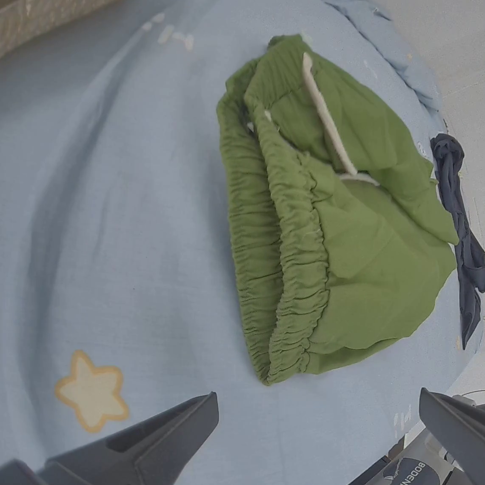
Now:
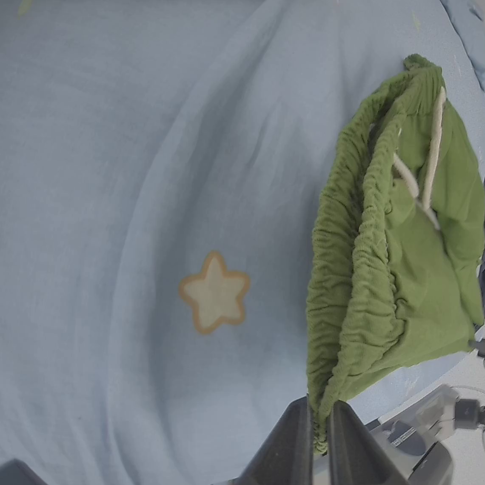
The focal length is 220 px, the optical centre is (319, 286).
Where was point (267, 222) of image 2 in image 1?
[125, 307]
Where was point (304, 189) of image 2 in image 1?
[163, 257]
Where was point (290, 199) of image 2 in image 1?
[147, 274]
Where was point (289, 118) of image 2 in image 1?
[133, 188]
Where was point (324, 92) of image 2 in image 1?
[175, 144]
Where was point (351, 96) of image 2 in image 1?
[213, 136]
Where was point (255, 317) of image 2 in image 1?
[141, 409]
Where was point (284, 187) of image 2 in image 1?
[137, 264]
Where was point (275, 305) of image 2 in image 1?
[160, 392]
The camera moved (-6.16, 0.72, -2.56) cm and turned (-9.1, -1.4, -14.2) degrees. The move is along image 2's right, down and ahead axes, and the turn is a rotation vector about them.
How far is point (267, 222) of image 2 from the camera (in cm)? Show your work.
Match in image 1: (125, 307)
Lens distortion: too large to triangulate
Depth ≈ 11.0 cm
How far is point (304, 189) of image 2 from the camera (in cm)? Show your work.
Match in image 1: (163, 257)
Lens distortion: too large to triangulate
Depth ≈ 12.1 cm
